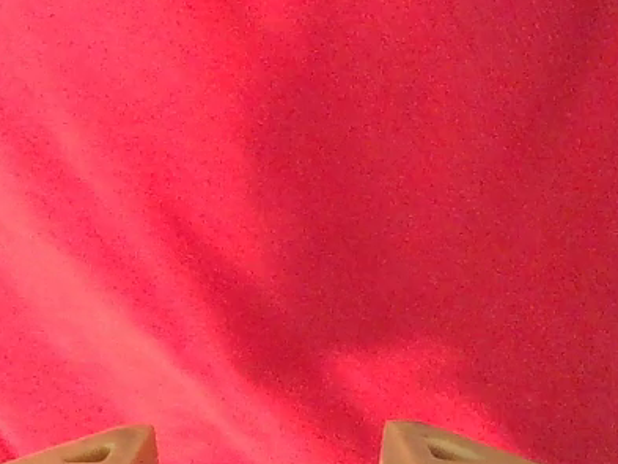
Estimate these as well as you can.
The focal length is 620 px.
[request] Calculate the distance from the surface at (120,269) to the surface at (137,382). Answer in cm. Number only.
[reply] 2.7
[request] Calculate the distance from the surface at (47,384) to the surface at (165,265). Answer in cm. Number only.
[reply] 5.3
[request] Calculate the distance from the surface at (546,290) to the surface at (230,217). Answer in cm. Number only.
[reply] 5.5
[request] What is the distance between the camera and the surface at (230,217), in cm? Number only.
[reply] 11.4
